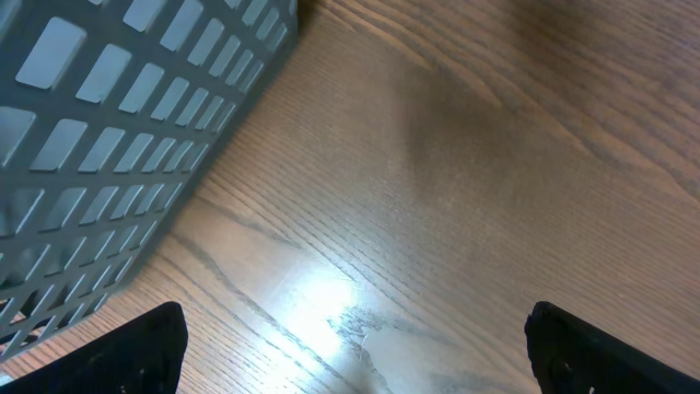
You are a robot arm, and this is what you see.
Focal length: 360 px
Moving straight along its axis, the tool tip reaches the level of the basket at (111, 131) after 3.8 inches.
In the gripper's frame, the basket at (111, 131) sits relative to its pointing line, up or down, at 1.0 inches up.
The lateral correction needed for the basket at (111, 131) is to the left.
